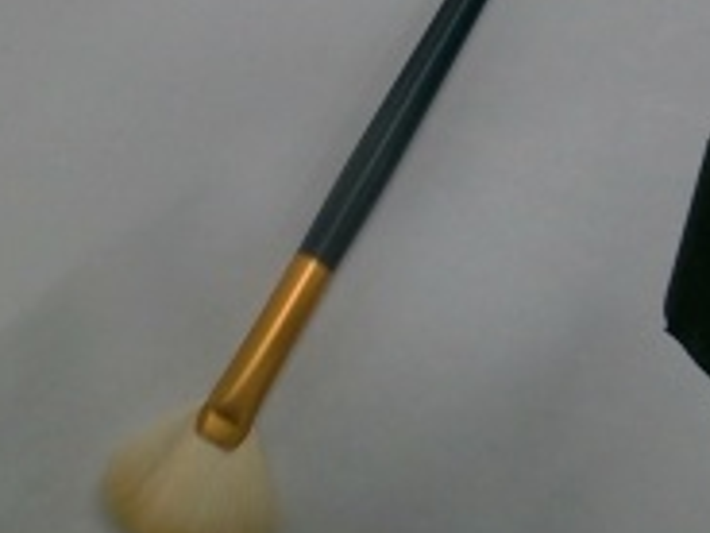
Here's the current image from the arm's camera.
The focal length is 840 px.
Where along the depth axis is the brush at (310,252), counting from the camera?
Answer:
Around 148 millimeters.
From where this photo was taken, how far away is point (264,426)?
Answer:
Around 147 millimeters.
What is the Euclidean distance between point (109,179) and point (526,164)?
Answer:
Around 76 millimeters.
